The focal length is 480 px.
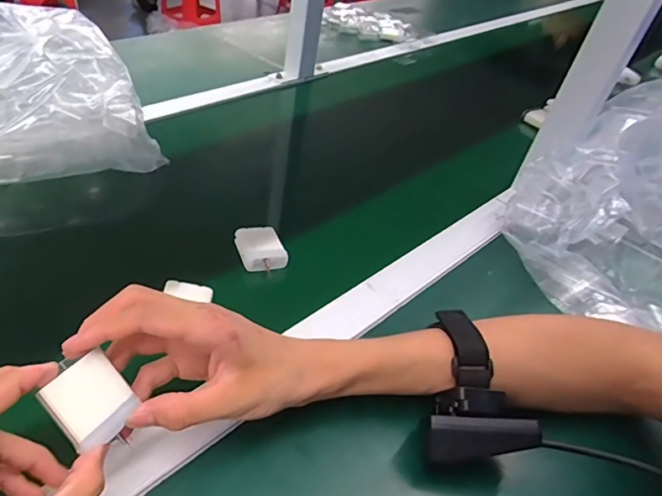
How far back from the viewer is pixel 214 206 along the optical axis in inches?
32.22

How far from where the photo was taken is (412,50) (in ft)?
3.466

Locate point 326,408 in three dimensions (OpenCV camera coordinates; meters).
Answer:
(-0.005, 0.116, 0.346)

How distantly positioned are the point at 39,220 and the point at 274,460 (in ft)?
1.340

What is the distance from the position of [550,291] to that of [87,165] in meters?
0.519

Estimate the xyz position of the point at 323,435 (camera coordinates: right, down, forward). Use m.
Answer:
(-0.007, 0.131, 0.336)

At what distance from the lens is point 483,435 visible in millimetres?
323

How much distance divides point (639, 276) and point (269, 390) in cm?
45.5

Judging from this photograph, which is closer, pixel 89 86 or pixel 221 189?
pixel 89 86

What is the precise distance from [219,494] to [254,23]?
38.80 inches

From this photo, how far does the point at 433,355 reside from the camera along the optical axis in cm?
34.5

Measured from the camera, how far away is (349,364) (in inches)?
12.62

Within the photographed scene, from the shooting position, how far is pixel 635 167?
62.3 centimetres

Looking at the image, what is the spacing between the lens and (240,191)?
2.810ft

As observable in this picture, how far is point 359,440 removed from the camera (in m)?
0.339

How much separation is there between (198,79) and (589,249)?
64.9 cm

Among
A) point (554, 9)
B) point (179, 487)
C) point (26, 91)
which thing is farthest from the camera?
point (554, 9)

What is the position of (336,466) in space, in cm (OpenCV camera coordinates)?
(0.2, 14.7, 32.4)

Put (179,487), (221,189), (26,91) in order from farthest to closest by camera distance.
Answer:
1. (221,189)
2. (26,91)
3. (179,487)

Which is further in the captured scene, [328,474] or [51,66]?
[51,66]

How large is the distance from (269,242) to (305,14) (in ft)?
1.551

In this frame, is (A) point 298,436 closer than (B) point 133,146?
Yes

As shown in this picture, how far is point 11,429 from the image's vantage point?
0.236 meters
